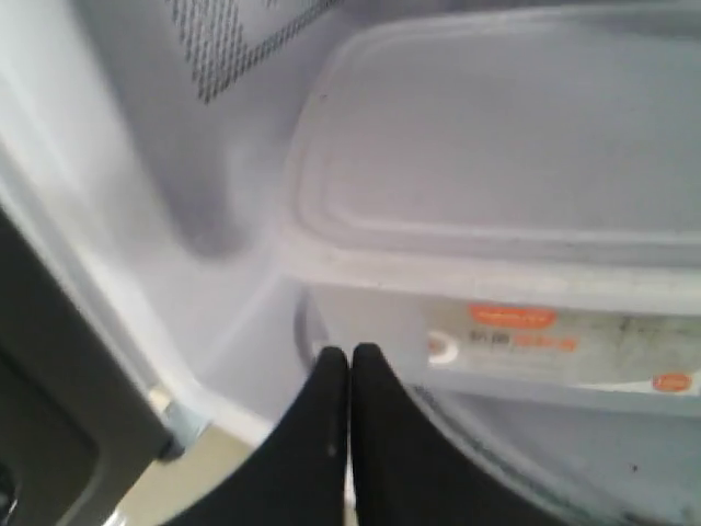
lens-to-container near (x=515, y=164) distance: 14 cm.
depth separation the point at (x=495, y=146) to the point at (x=264, y=297): 6 cm.
the point at (x=267, y=61) distance from viewpoint: 20 cm.
the point at (x=601, y=448) depth: 15 cm.
depth at the point at (x=194, y=56): 16 cm.
